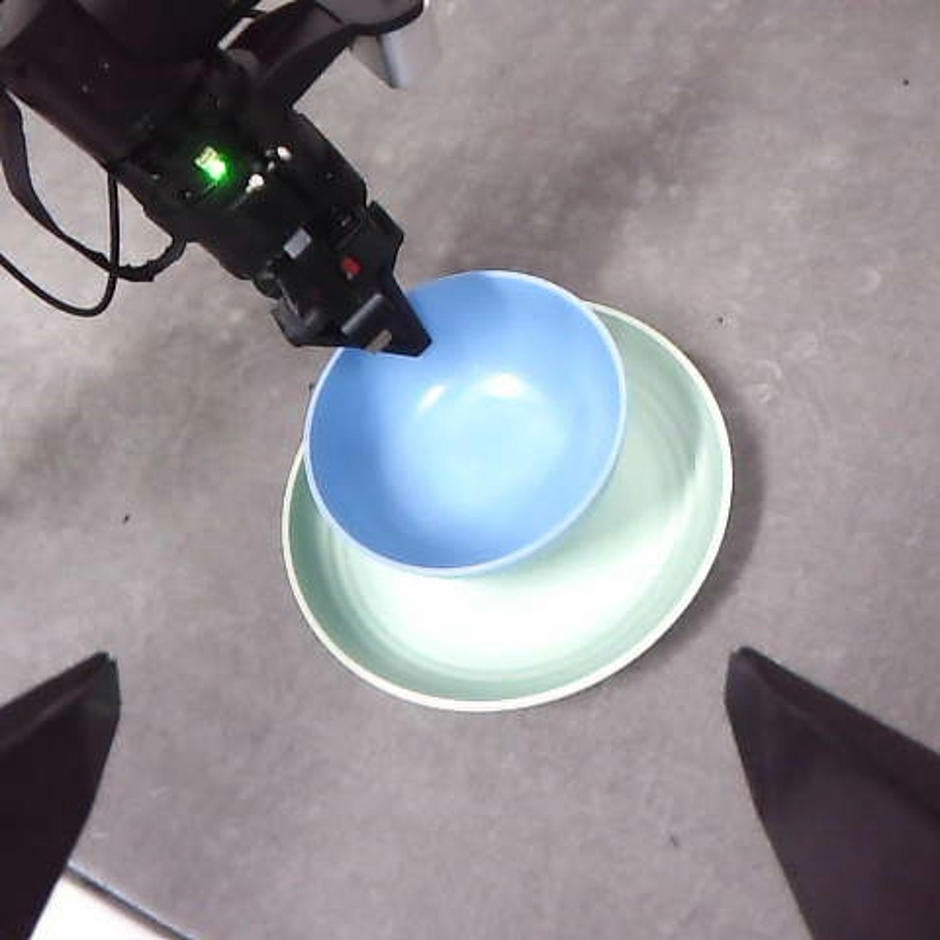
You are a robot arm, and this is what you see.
Q: how far r the fingers from the bowl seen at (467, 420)
Use inches. A rough figure will do.
A: approx 12 inches
Q: L/R offset to the plate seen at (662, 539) from the tips? Use inches. A rough figure will do.
A: About 4 inches to the right.
Q: tcp to the plate along the approach axis, how far
Use inches. A rough figure will do.
A: Roughly 9 inches.
